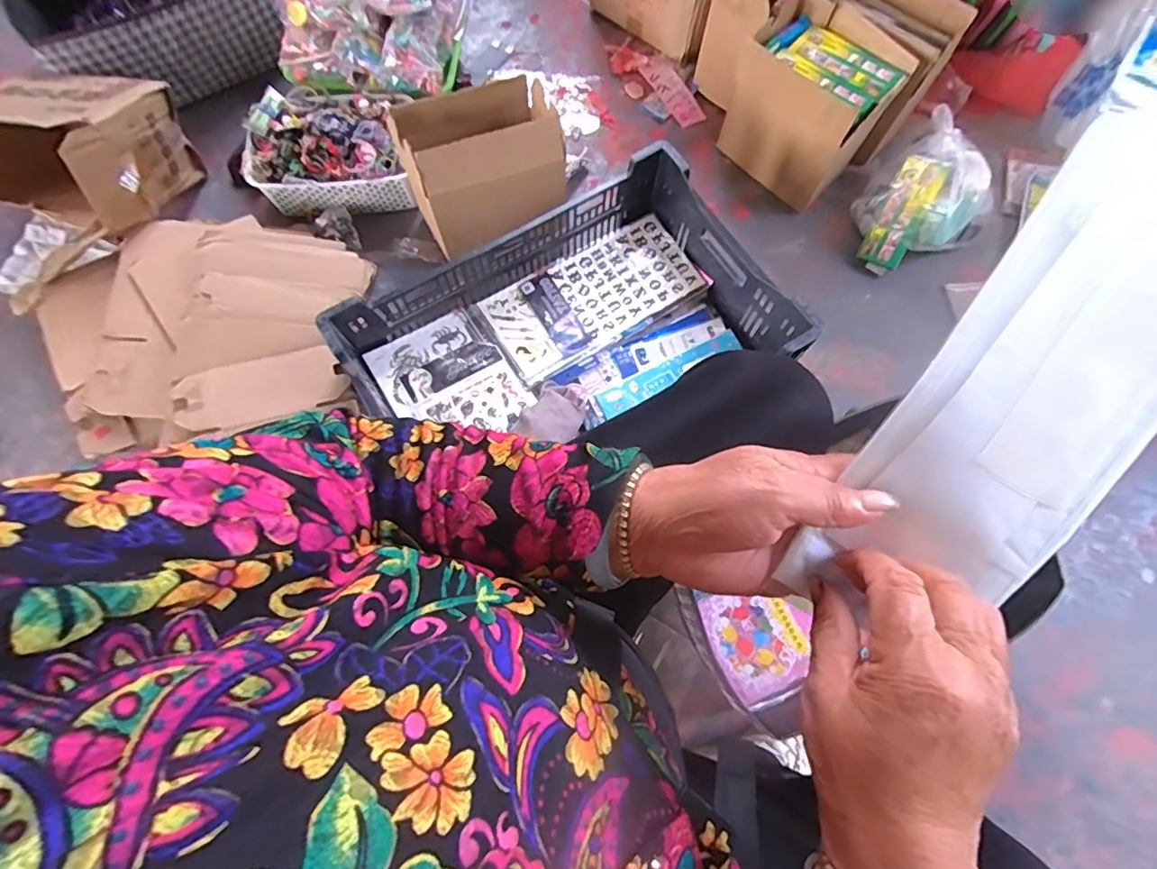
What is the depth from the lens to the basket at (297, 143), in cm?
93.1
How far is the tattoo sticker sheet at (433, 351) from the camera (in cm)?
83.8
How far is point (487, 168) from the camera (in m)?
0.798
